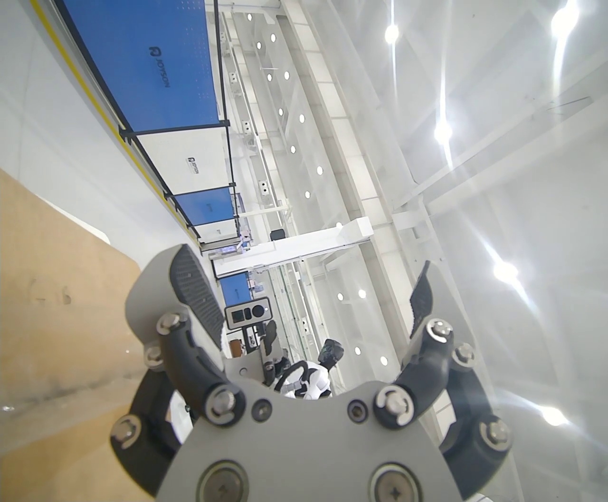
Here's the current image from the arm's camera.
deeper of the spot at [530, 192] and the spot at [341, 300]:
The spot at [341, 300]
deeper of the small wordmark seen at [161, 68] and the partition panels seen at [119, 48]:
The small wordmark
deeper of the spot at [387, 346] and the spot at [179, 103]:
The spot at [387, 346]
